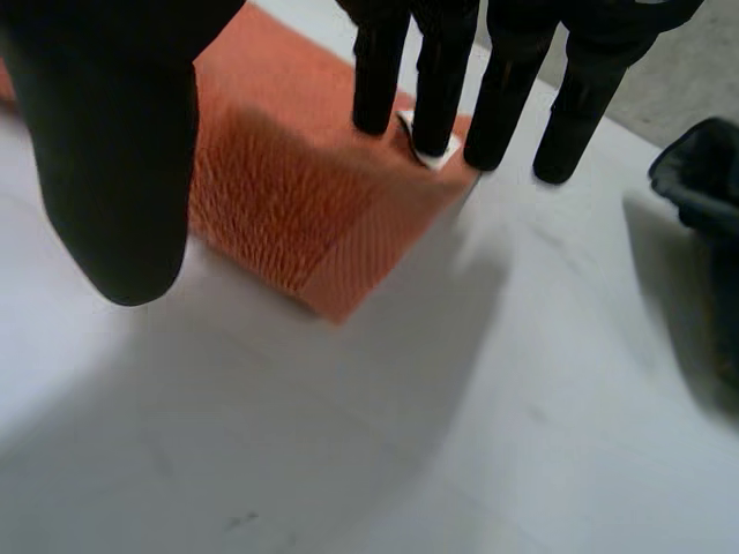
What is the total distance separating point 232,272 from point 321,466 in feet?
0.206

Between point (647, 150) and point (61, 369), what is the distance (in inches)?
22.11

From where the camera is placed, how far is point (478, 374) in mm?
147

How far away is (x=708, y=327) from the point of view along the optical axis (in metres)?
0.230

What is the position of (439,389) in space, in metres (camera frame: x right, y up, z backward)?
(0.022, -0.035, -0.136)

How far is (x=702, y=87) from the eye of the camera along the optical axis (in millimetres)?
484

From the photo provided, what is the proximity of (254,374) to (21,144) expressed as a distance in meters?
0.106

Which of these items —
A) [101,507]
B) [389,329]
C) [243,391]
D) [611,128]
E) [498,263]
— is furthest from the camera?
[611,128]

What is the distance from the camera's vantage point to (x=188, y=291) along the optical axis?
0.126 m

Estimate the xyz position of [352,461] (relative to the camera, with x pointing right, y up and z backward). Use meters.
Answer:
(-0.003, -0.046, -0.110)

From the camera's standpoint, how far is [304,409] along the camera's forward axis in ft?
0.377

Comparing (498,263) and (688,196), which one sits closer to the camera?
(498,263)

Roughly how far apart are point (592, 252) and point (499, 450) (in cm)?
15.3

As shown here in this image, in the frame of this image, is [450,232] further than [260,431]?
Yes

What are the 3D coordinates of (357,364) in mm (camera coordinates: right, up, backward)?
(-2, -26, -131)

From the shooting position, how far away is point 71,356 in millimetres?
103

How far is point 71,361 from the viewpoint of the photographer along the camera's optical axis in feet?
0.334

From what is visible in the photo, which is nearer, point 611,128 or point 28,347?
point 28,347

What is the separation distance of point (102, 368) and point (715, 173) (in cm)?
30.2

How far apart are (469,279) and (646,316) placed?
0.329 ft

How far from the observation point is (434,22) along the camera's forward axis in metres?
0.136

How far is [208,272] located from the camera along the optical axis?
134 millimetres

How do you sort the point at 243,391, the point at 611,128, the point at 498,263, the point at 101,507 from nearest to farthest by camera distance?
the point at 101,507, the point at 243,391, the point at 498,263, the point at 611,128
